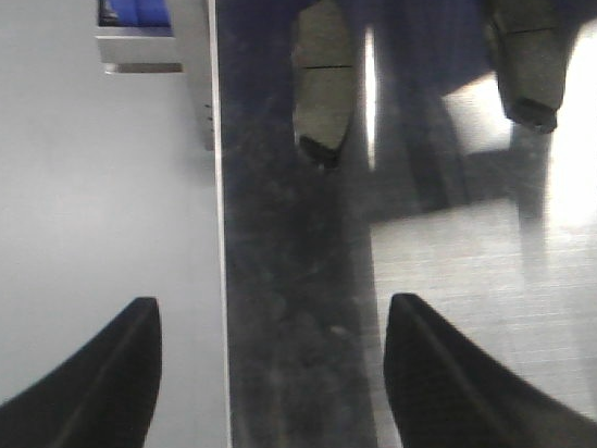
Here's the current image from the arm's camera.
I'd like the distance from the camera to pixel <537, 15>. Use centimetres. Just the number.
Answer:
32.6
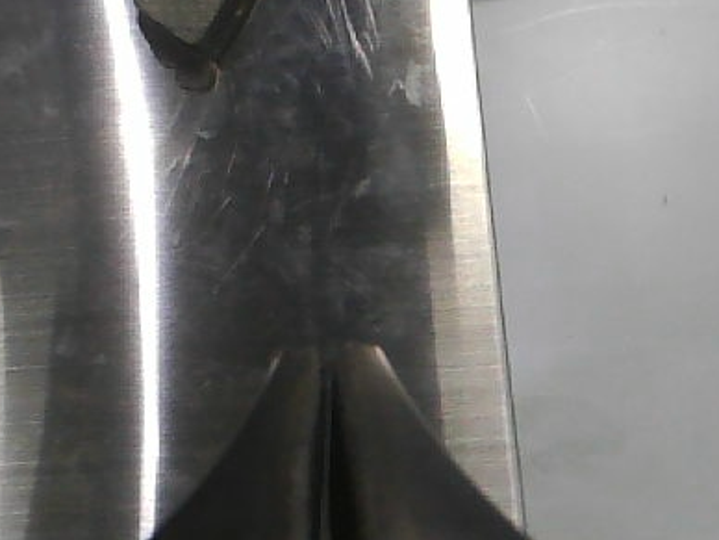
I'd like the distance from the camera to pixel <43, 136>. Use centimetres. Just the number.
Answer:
25.0
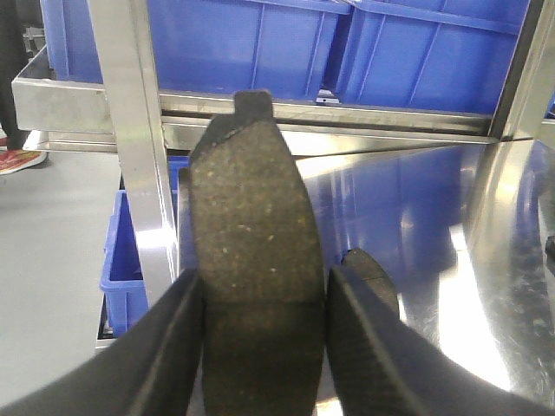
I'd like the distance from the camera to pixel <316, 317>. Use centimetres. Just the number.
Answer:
10.9
